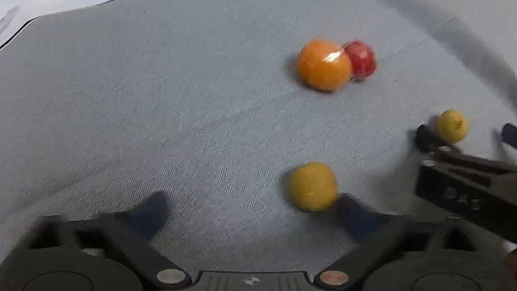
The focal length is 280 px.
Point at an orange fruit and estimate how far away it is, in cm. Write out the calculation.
Pixel: (323, 64)
Edge pixels: (307, 43), (340, 87)
Size in pixels = √((340 − 307)² + (87 − 43)²) = 55 px
Real size ≈ 3.7 cm
Depth = focal length × real size ÷ size in pixels = 280 × 3.7 ÷ 55 = 18.8 cm
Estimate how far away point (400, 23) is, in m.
0.233
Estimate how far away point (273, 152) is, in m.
0.161
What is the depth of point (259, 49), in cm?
20.5
